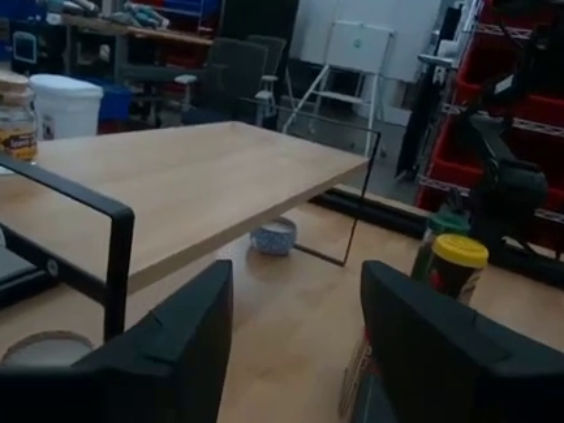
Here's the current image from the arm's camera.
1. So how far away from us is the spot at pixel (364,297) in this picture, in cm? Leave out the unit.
11
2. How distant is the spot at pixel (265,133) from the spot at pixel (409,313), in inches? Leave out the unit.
19
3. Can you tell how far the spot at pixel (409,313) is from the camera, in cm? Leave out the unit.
8
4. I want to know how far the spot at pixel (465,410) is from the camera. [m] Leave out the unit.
0.06
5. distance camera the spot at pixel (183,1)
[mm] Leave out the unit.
4672
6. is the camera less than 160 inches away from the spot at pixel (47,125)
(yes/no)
yes
